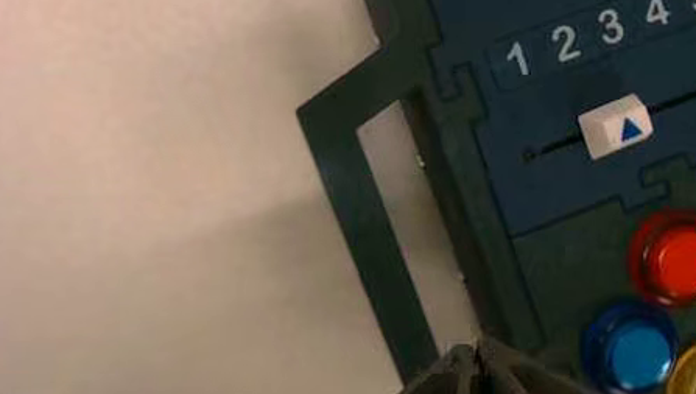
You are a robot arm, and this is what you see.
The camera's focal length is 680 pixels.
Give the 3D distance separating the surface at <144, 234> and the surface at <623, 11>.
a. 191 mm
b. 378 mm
a.
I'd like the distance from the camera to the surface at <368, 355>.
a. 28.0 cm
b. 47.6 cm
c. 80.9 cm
a.
